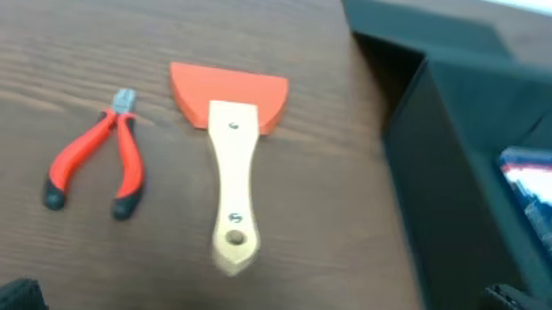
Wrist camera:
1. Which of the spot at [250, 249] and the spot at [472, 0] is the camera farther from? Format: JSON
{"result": "spot at [472, 0]"}
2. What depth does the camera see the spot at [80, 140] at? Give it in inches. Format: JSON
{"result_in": 11}
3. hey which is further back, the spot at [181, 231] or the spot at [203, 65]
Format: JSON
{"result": "spot at [203, 65]"}
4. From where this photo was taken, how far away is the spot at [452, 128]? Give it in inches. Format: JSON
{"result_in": 10}
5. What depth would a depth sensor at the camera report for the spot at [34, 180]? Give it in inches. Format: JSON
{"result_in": 10}
